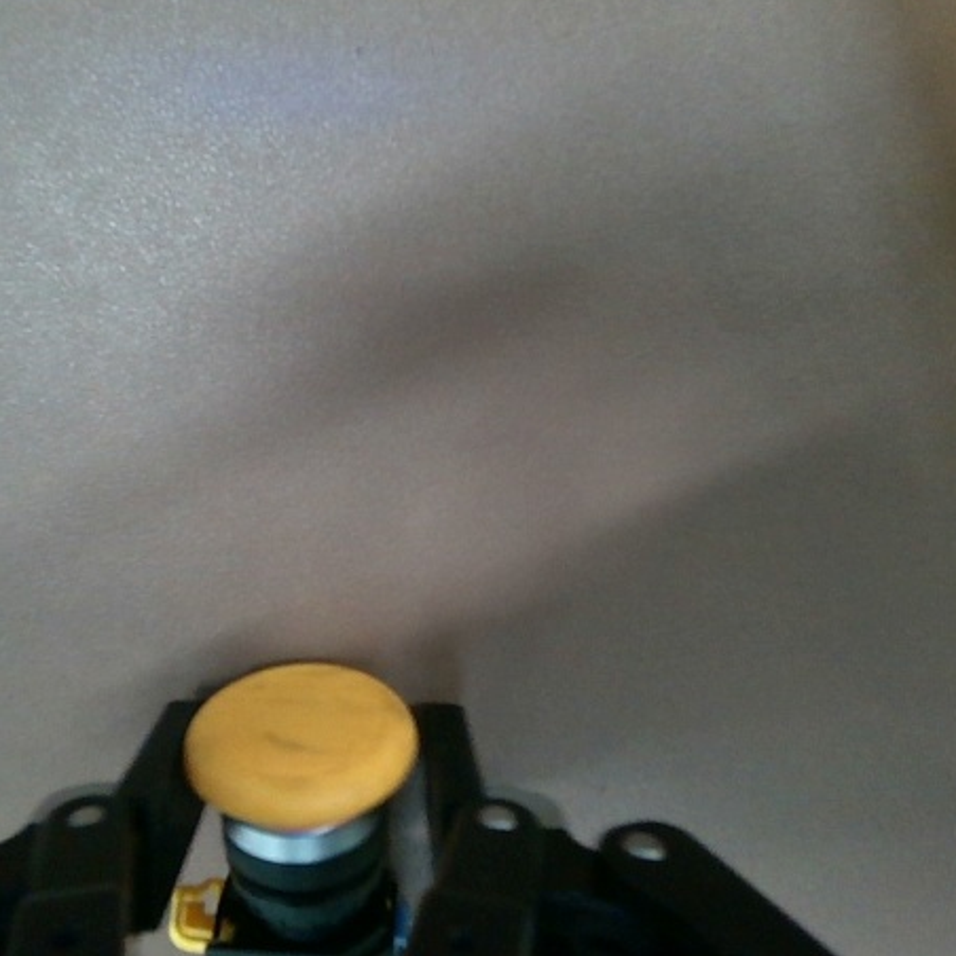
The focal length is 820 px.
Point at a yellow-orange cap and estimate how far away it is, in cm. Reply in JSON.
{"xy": [307, 745], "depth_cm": 13.4}
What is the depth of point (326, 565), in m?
0.151
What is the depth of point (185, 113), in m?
0.132
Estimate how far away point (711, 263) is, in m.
0.132
